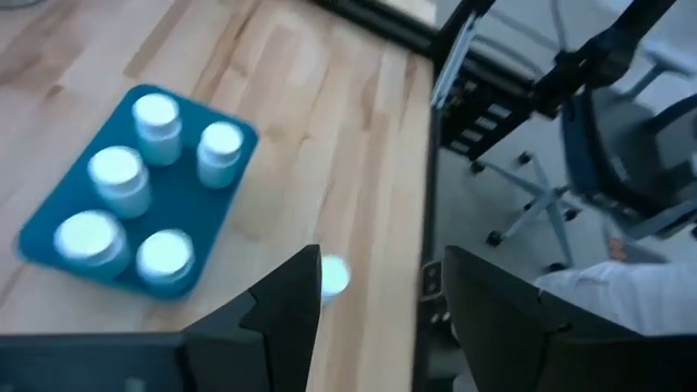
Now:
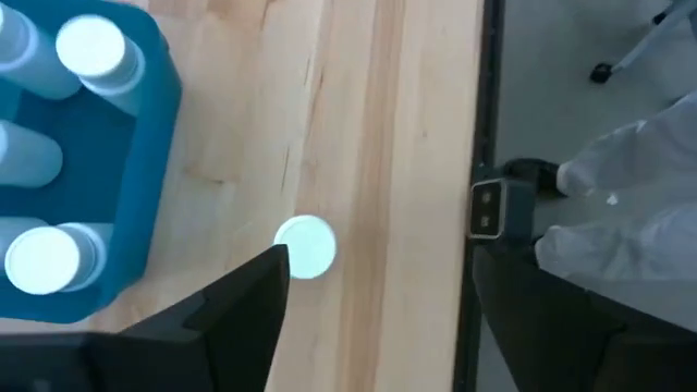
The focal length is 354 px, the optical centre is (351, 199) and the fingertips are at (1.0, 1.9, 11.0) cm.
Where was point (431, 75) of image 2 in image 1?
[397, 198]
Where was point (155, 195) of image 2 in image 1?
[212, 239]
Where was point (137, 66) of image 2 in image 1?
[237, 155]
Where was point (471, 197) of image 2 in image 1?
[421, 275]
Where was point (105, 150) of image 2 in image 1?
[181, 203]
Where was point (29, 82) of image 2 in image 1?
[157, 150]
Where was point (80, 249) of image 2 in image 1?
[189, 251]
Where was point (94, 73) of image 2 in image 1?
[220, 152]
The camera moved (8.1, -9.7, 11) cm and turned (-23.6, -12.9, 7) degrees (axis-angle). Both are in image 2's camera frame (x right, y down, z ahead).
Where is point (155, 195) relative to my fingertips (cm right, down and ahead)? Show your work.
Match in image 1: (212, 239)
Lens distortion: small
With the camera's turn undone = (212, 239) rotated by (23.6, 12.9, -7) degrees = (293, 103)
Disparity in x = 293 - 155 = 138 px
Pixels from centre = 293 - 351 = -58 px
Depth = (focal length * move right - pixels from centre * move ahead) / disparity = (354 * 8.1 - (-58) * 11) / 138 = (2867.4 - (-638)) / 138 = 3505.4 / 138 = 25.4 cm
Right of the camera = (x - centre x) * depth / focal length = (155 - 351) * 25.4 / 354 = -14.1 cm
Down from the camera = (y - centre y) * depth / focal length = (195 - 199) * 25.4 / 354 = -0.3 cm
Offset = (right, down, depth) - fingertips = (-14.1, -0.3, 25.4) - (1.0, 1.9, 11.0) = (-15.1, -2.2, 14.4) cm
Between the fingers? no
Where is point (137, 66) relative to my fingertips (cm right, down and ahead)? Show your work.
Match in image 1: (237, 155)
Lens distortion: small
With the camera's turn undone = (237, 155) rotated by (23.6, 12.9, -7) degrees = (297, 7)
Disparity in x = 297 - 137 = 160 px
Pixels from centre = 297 - 351 = -54 px
Depth = (focal length * move right - pixels from centre * move ahead) / disparity = (354 * 8.1 - (-54) * 11) / 160 = (2867.4 - (-594)) / 160 = 3461.4 / 160 = 21.6 cm
Right of the camera ~ -13.2 cm
Down from the camera ~ -8.2 cm
Offset = (right, down, depth) - fingertips = (-13.2, -8.2, 21.6) - (1.0, 1.9, 11.0) = (-14.2, -10.1, 10.6) cm
Between the fingers? no
